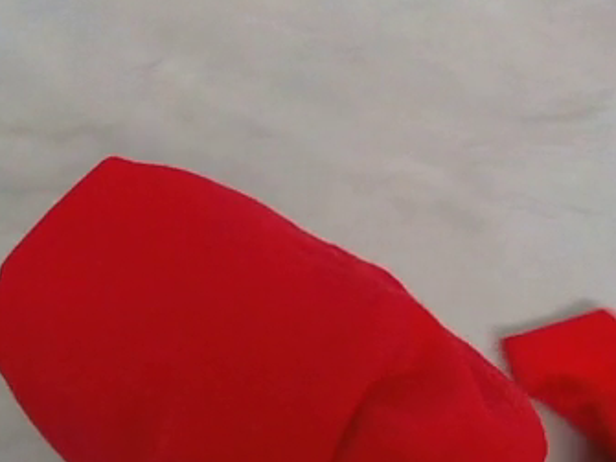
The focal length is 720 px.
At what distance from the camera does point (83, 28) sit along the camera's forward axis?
306 millimetres

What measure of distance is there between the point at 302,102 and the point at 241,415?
0.252m

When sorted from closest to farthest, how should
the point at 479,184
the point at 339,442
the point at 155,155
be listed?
the point at 339,442 < the point at 155,155 < the point at 479,184

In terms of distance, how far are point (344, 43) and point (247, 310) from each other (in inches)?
10.91

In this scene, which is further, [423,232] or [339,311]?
[423,232]

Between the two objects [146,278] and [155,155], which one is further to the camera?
[155,155]

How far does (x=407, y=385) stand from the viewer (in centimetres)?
8.7

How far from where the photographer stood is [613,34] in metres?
0.407

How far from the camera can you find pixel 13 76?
285mm

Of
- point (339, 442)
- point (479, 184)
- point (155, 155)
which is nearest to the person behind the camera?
point (339, 442)

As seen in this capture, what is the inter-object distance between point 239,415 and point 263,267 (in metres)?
0.019

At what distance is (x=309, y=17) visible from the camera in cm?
34.7

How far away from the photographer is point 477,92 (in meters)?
0.356

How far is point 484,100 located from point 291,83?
0.097m

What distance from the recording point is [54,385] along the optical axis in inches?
3.72

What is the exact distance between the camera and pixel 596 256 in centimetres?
33.0

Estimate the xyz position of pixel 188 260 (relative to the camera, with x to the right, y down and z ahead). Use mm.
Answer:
(-16, 4, 94)

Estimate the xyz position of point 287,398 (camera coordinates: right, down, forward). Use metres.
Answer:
(-0.002, 0.019, 0.081)

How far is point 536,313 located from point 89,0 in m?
0.234

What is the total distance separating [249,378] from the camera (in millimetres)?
83

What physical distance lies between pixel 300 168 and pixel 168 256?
212 mm

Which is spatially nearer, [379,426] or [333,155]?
[379,426]

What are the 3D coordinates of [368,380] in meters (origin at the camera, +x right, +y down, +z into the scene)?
(0.007, 0.017, 0.081)
